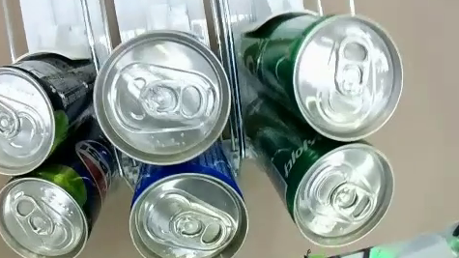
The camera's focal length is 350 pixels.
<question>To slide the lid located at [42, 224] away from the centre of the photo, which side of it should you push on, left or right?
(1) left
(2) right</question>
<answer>2</answer>
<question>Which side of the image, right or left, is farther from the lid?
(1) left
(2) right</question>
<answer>2</answer>
